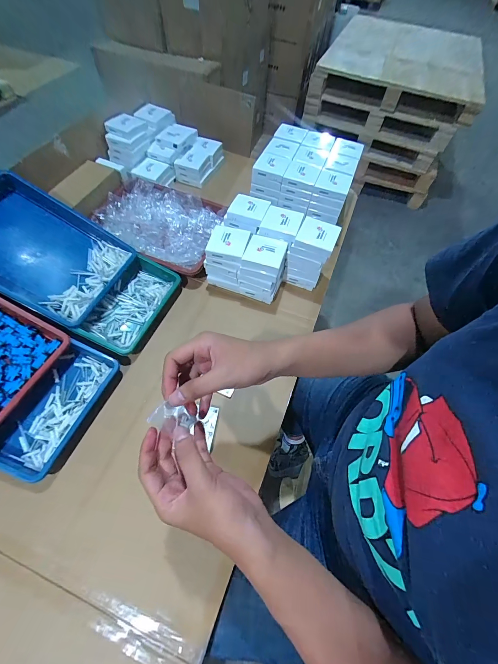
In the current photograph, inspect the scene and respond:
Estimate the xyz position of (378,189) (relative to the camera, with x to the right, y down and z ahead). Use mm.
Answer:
(966, -1058, 2064)

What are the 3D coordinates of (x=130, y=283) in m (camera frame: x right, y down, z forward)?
(-0.283, -0.116, 0.666)

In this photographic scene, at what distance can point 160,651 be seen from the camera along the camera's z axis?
1.278 ft

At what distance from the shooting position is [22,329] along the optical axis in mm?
535

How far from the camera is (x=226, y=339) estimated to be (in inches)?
12.94

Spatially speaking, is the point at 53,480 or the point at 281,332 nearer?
the point at 53,480

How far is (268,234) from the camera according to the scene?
0.631m

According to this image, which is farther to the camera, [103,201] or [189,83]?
[189,83]

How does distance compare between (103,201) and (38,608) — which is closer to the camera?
(38,608)

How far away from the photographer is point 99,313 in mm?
622

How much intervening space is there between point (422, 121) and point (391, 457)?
2298 millimetres

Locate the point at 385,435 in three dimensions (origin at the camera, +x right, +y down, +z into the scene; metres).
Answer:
(0.150, 0.114, 0.305)

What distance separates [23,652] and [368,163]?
2.527 metres

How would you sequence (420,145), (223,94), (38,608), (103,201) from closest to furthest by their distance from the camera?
(38,608) → (103,201) → (223,94) → (420,145)

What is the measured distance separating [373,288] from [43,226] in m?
1.721

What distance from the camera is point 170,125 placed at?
0.836 m

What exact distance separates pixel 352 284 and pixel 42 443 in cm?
171.3

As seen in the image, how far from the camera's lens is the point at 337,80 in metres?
1.652

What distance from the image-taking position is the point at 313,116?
1.802 m

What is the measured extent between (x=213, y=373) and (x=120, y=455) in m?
0.382

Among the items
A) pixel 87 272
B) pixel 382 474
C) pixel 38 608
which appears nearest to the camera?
pixel 382 474

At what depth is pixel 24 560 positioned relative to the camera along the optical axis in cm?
43.2

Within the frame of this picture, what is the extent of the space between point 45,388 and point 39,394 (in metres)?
0.015
